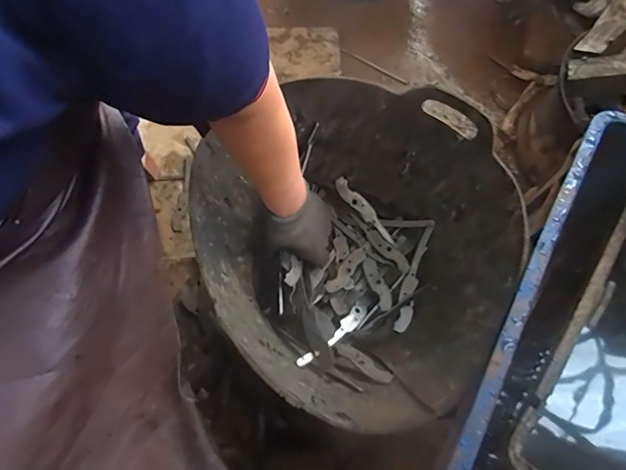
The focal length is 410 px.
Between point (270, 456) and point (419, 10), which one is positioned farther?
point (419, 10)

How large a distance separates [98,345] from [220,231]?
24.2cm

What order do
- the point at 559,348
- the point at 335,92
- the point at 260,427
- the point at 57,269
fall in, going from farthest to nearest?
the point at 260,427
the point at 335,92
the point at 559,348
the point at 57,269

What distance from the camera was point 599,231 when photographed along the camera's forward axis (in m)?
0.596

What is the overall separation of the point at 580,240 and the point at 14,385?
2.219ft

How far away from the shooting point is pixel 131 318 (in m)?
0.368

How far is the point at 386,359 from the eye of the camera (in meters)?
0.565

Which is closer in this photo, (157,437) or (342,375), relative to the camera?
(157,437)

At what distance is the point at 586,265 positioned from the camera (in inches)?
22.86

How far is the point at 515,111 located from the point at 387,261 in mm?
606

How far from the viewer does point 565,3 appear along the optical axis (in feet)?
3.380

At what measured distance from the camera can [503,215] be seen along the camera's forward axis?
531mm

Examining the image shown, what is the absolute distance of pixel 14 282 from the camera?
0.937ft

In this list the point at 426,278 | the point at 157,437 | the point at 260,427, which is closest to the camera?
the point at 157,437

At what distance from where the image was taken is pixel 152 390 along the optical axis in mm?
392

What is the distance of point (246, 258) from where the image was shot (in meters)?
0.622

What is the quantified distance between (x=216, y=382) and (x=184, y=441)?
12.86 inches

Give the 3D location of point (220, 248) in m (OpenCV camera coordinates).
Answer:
(-0.121, 0.017, 0.538)

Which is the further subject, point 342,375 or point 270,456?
point 270,456

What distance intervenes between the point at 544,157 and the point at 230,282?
2.384ft

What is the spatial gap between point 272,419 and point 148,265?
43.8 cm

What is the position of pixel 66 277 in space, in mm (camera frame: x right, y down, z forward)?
(-183, 31, 303)

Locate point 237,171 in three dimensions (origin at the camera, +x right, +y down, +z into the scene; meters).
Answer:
(-0.104, -0.088, 0.567)
